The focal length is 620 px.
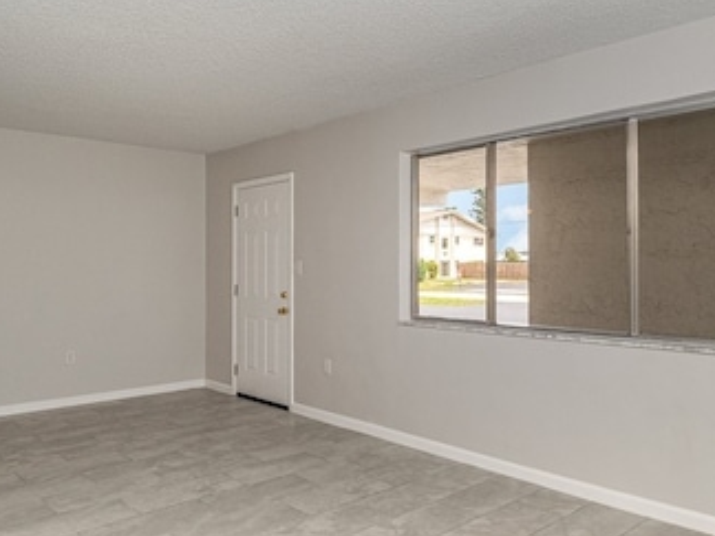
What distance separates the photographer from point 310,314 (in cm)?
549

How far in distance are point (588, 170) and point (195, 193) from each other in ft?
15.0

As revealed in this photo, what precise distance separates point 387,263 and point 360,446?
53.0 inches

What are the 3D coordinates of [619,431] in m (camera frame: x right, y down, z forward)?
(1.42, 0.88, 3.22)

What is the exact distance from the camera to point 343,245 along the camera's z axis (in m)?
5.14

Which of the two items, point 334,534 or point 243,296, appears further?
point 243,296

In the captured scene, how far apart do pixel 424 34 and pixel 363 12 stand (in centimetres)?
40

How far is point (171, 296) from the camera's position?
6795mm

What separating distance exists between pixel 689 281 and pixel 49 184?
18.0 ft

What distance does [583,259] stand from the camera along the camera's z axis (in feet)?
11.8

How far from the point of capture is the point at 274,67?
387 cm

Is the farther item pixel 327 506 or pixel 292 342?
pixel 292 342

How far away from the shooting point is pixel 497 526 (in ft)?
10.0

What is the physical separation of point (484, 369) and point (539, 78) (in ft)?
6.11

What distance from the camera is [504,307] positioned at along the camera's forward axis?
158 inches

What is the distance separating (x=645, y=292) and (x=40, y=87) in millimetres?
4109

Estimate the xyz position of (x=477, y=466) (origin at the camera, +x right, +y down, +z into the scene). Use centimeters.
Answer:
(79, 128, 398)

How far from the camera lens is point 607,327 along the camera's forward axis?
345 cm

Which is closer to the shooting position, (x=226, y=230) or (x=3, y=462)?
(x=3, y=462)

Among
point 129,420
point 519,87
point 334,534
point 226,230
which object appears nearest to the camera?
point 334,534

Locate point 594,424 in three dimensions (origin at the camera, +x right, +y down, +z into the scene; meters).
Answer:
(1.33, 0.87, 3.34)

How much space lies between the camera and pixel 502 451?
3856 millimetres

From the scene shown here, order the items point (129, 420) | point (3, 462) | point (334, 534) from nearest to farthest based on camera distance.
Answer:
point (334, 534) < point (3, 462) < point (129, 420)
